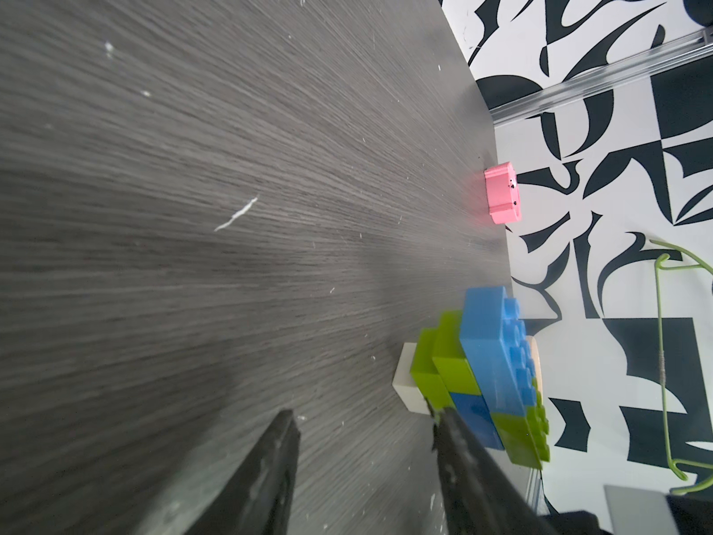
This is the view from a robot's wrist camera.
> As the camera sees it, are both 'the gripper isn't left of the lime green brick located at (450,359)' and 'the lime green brick located at (450,359) isn't right of the gripper' true?
A: no B: yes
A
> Hooking the blue brick located at (494,344) and towing it leftward across the picture would take it which way, toward the centre or away from the centre?
A: away from the centre B: toward the centre
B
> Suppose a hand presses on the camera-view right side of the lime green brick located at (450,359) and shoves it sideways; will the lime green brick located at (450,359) go toward the gripper or away from the gripper?
A: away from the gripper B: toward the gripper
B
